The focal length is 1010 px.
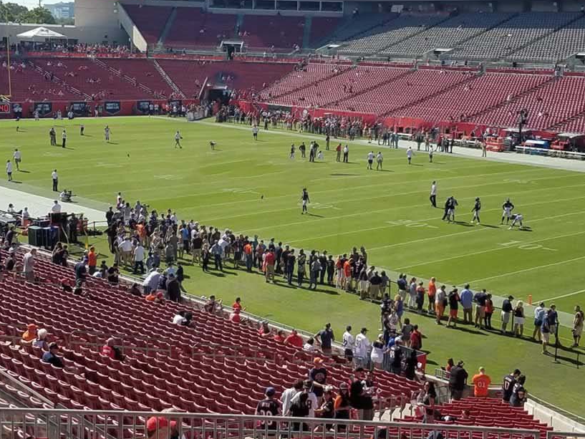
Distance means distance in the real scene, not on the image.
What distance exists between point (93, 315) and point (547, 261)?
15.9 metres

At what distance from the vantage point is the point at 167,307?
80.4 ft

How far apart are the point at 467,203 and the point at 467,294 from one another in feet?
52.9

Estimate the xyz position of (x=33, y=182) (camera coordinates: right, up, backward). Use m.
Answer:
(-11.53, 1.63, -45.08)

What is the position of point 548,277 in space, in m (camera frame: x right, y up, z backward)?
(7.65, -1.74, -30.16)

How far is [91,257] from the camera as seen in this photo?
97.9 ft

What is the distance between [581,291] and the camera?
28652mm

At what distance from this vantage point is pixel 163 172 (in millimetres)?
48425

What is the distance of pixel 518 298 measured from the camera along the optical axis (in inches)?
1101

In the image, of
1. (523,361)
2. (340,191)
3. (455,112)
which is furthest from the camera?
(455,112)

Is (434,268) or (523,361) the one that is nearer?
(523,361)

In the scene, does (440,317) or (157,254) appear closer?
(440,317)

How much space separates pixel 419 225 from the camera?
37.3m

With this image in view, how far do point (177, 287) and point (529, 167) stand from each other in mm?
30180

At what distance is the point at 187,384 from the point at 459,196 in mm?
28244

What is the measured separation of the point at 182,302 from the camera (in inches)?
1044

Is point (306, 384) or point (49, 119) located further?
point (49, 119)

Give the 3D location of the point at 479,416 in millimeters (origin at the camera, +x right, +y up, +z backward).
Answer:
(2963, -3120, -15996)

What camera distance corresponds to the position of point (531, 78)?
69.3 meters

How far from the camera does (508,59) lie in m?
74.8

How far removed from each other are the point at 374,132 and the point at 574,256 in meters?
33.1

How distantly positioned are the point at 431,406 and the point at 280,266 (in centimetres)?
1346

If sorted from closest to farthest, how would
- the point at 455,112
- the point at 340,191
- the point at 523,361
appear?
the point at 523,361 < the point at 340,191 < the point at 455,112
